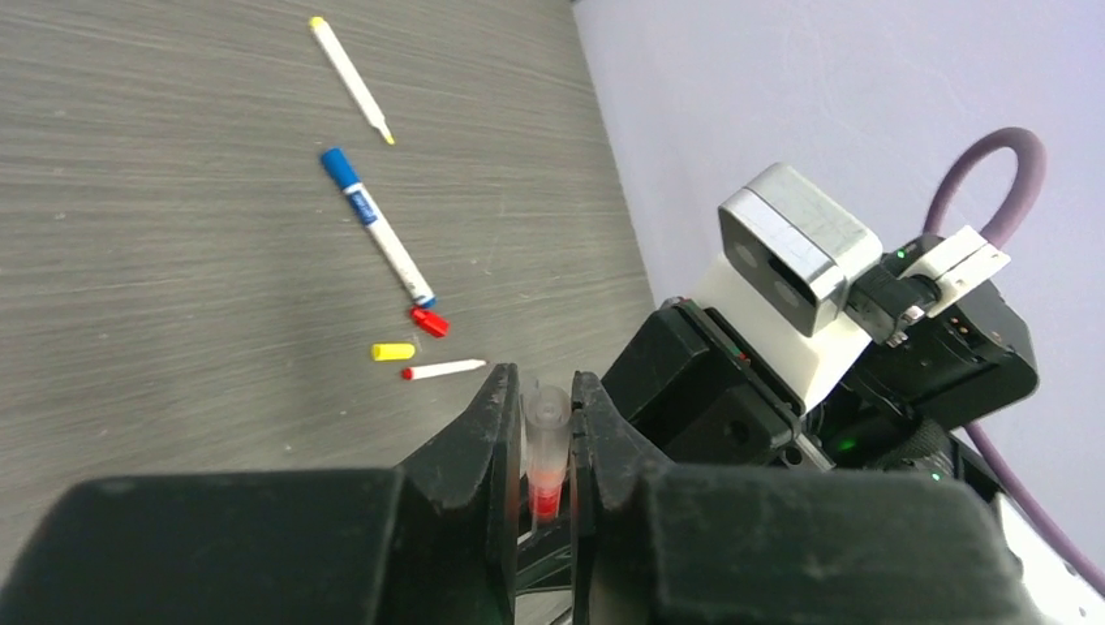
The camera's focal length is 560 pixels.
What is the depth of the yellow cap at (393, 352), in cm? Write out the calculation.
True size ≈ 3.3 cm
Opposite edges: (372, 352), (415, 352)
Apparent size = 415 − 372 = 43 px
Distance from the camera = focal length × true size / apparent size = 560 × 3.3 / 43 = 43.0 cm
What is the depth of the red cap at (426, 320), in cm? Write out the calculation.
True size ≈ 3.5 cm
Opposite edges: (410, 310), (447, 333)
Apparent size = √((447 − 410)² + (333 − 310)²) = 44 px
Distance from the camera = focal length × true size / apparent size = 560 × 3.5 / 44 = 44.5 cm
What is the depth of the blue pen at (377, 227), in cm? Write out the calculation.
True size ≈ 14.1 cm
Opposite edges: (327, 151), (430, 305)
Apparent size = √((430 − 327)² + (305 − 151)²) = 185 px
Distance from the camera = focal length × true size / apparent size = 560 × 14.1 / 185 = 42.7 cm
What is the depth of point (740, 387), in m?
0.18
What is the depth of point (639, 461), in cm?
8.6
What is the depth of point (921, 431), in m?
0.24
